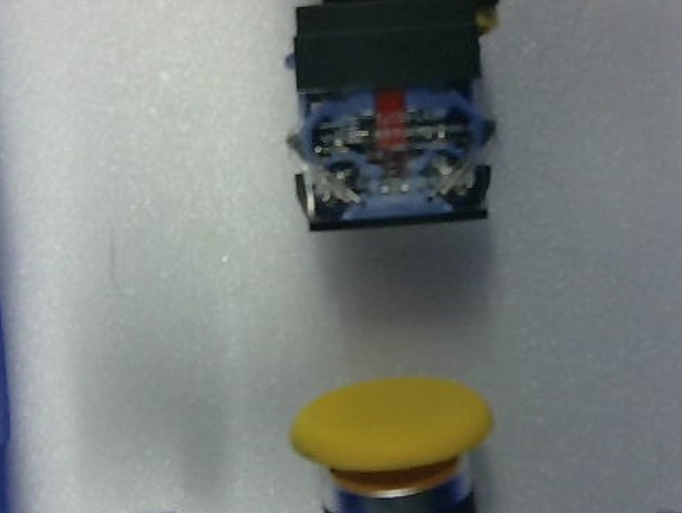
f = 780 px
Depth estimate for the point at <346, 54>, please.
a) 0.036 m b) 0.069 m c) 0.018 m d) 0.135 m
d

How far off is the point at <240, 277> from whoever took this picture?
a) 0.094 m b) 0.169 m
b

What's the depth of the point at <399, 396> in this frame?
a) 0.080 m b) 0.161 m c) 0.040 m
b

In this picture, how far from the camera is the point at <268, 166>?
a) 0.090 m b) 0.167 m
b

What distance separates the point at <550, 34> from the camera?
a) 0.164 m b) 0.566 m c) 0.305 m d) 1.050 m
a

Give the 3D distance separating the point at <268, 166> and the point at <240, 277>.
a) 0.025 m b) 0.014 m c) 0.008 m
a

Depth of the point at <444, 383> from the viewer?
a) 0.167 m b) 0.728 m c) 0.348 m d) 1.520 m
a

